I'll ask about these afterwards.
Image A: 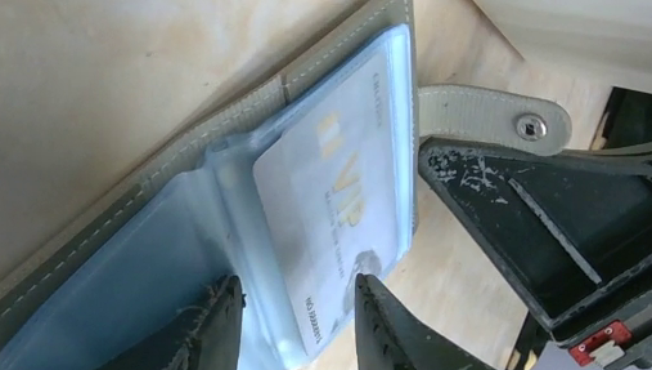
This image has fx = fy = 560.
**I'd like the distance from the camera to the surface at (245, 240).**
It's roughly 5.4 in from the lens.

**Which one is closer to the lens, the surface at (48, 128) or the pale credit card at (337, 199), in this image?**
The surface at (48, 128) is closest.

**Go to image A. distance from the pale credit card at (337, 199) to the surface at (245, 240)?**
Close to 1.3 in.

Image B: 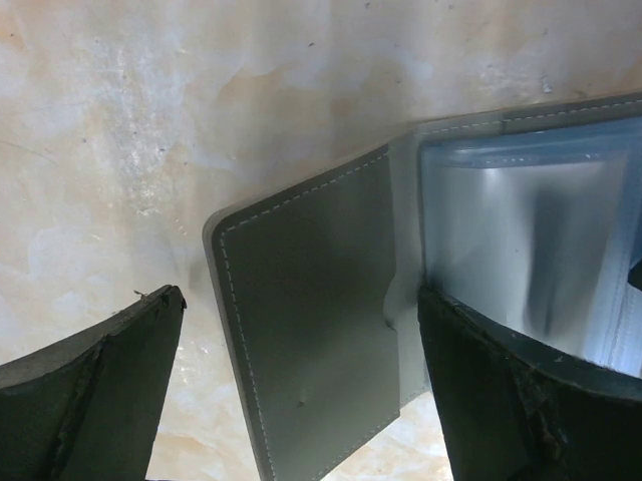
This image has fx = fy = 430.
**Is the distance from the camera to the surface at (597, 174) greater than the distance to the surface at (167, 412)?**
no

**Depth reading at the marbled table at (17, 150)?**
5.4 in from the camera.

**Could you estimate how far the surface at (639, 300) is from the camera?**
That's 5.9 in.

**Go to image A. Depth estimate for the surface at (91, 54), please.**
Looks like 3.8 in.

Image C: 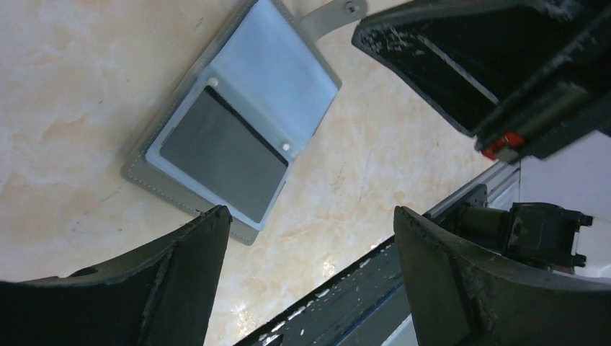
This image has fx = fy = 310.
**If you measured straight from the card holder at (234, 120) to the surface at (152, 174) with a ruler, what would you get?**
That's roughly 2.4 in.

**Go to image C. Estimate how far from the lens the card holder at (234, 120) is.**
Depth: 8.0 in.

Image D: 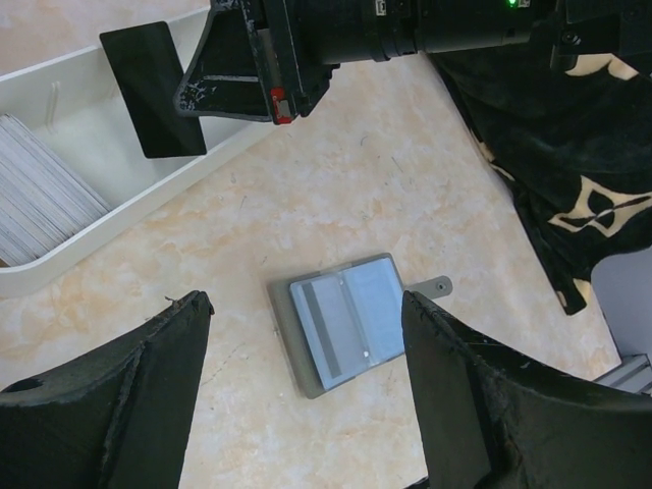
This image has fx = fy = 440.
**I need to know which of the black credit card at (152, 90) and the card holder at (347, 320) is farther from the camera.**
It's the card holder.

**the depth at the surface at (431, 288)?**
It's about 18.4 in away.

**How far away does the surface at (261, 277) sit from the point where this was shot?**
It's about 15.4 in away.

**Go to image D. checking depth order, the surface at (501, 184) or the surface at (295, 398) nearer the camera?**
The surface at (295, 398) is closer.

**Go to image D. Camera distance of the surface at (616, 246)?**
27.7 in from the camera.

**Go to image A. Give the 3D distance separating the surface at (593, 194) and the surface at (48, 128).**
My estimate is 7.0 in.

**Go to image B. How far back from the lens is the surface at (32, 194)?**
Roughly 5.7 in from the viewpoint.

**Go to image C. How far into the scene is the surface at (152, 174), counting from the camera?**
I'd say 6.8 in.

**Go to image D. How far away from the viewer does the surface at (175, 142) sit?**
Somewhere near 11.7 in.

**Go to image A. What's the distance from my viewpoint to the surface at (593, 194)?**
Depth: 7.9 in.

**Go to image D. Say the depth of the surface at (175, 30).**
It's 13.2 in away.

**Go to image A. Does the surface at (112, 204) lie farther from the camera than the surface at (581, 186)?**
no

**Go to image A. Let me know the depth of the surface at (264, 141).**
Its depth is about 5.1 in.

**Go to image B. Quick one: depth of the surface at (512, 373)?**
The surface at (512, 373) sits about 3.4 in away.

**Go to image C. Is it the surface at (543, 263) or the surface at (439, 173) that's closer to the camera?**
The surface at (543, 263), I think.

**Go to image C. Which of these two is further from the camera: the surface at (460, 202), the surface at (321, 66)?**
That's the surface at (460, 202).

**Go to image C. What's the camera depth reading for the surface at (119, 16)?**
Approximately 6.5 in.

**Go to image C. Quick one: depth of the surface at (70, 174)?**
I'd estimate 6.3 in.

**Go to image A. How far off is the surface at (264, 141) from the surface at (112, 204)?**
I'd say 1.5 in.

